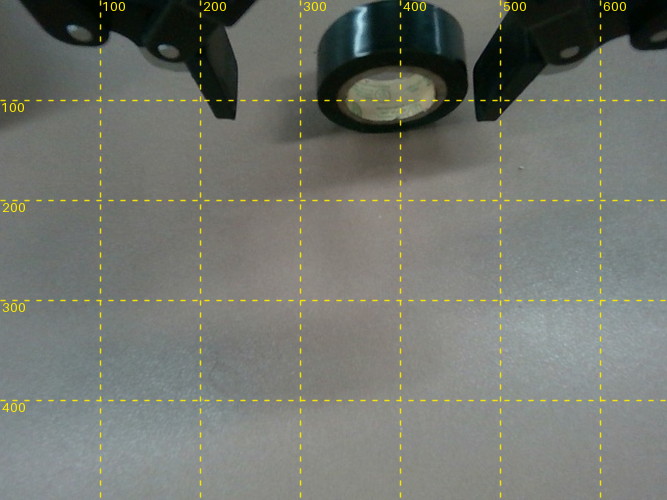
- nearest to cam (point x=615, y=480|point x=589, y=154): point x=615, y=480
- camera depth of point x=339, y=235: 15cm
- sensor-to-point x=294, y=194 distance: 16cm
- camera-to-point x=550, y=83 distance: 16cm
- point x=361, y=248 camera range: 15cm
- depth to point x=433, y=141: 16cm
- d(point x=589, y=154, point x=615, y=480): 11cm
